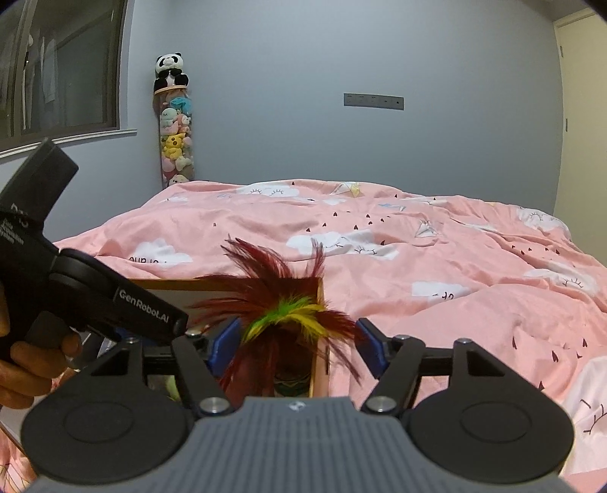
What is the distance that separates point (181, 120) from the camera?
1.869 m

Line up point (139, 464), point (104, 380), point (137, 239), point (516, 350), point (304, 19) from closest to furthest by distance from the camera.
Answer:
1. point (139, 464)
2. point (104, 380)
3. point (516, 350)
4. point (137, 239)
5. point (304, 19)

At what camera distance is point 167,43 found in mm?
1738

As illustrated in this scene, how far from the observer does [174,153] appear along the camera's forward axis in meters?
1.949

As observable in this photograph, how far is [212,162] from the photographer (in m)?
2.112

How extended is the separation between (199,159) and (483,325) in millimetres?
2291

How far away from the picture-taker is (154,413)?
4.8cm

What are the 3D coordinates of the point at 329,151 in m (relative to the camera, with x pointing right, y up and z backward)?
(0.225, 0.749, -1.947)

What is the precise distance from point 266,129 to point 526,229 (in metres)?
1.813

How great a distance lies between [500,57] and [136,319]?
2594mm

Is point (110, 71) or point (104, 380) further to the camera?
point (110, 71)

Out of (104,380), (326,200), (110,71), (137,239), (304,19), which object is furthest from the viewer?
(304,19)

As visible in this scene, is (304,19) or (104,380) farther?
(304,19)

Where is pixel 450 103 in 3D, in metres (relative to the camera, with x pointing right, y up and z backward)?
(1.106, 1.101, -1.626)

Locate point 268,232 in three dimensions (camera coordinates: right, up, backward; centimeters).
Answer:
(-6.3, 4.7, -58.3)

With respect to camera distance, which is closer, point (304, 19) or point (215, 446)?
point (215, 446)

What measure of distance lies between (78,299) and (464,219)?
0.981m

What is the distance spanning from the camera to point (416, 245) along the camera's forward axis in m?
0.632

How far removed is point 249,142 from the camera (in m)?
2.012

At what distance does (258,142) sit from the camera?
78.91 inches

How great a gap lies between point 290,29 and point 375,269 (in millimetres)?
2077

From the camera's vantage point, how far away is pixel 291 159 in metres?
2.014

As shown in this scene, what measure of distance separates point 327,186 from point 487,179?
1.504m
